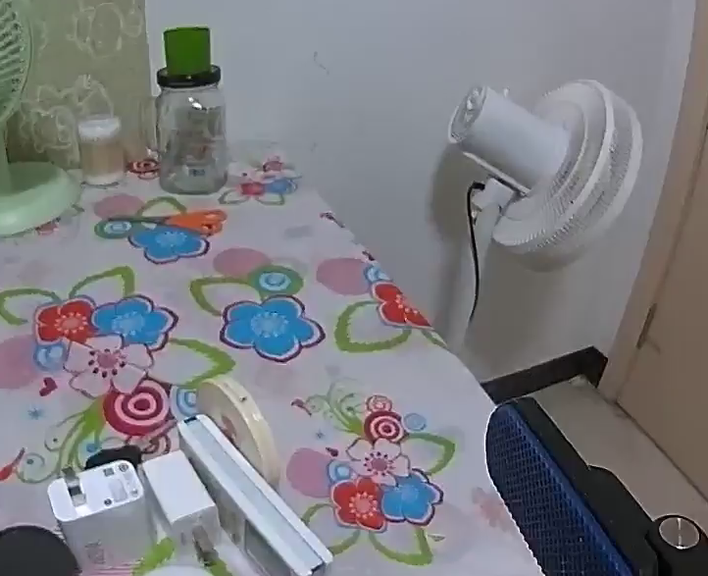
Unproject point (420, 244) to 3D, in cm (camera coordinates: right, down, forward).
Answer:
(11.6, -7.3, 105.2)

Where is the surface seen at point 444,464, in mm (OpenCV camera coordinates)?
(61, 112, 374)

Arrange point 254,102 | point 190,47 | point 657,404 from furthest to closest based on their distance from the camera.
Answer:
point 657,404 → point 254,102 → point 190,47

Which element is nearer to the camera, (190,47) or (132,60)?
(190,47)

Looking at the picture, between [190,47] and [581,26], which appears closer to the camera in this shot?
[190,47]

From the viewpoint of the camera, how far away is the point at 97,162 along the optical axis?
0.672 metres

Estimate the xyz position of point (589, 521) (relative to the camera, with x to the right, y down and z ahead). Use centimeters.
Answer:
(3.7, 3.5, 8.2)

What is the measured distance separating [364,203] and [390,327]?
49.2cm

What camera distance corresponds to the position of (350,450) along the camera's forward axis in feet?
1.247

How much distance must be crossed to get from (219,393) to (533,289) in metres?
1.046

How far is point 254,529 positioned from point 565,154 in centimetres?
69.1

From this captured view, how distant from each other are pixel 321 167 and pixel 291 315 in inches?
17.42

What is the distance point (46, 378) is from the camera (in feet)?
1.301

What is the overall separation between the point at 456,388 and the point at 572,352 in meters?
1.134

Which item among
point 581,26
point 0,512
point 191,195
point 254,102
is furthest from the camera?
point 581,26

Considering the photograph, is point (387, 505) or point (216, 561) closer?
point (216, 561)

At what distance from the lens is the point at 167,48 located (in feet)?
1.949

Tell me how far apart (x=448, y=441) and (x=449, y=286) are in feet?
2.501

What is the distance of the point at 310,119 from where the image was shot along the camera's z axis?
842mm

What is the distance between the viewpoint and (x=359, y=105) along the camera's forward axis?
2.828 feet

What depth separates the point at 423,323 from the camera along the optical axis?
50.2 cm

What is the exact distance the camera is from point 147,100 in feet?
2.392

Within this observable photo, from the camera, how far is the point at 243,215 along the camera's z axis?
0.638 metres
